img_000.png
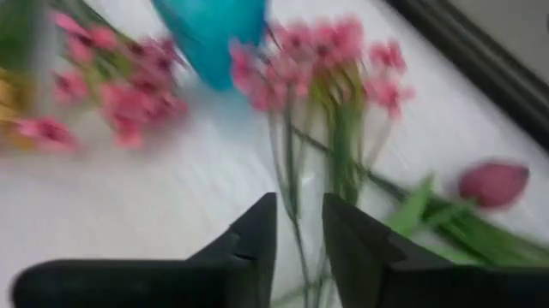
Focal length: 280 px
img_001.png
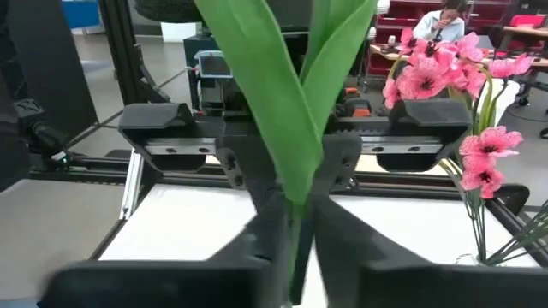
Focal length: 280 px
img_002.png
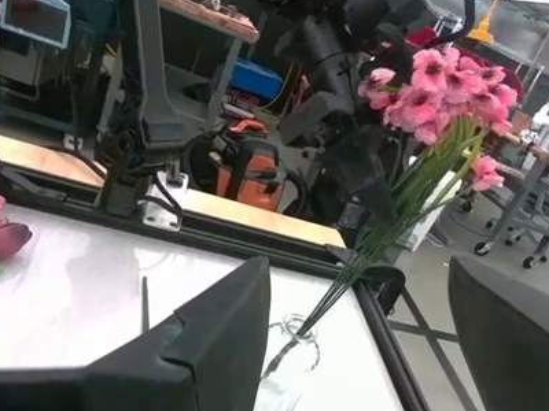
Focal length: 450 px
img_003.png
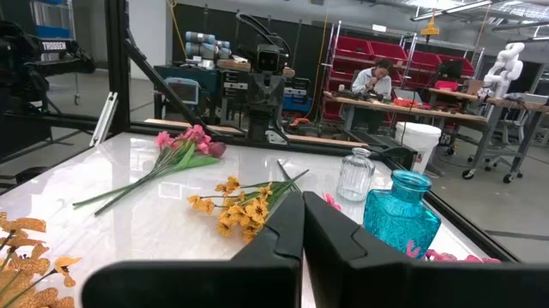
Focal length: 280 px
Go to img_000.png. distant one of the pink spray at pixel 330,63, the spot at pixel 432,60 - The spot at pixel 432,60.
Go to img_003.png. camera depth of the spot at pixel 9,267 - 27.6cm.
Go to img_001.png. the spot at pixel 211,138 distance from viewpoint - 15.3cm.
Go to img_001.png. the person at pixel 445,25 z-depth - 268.3cm.
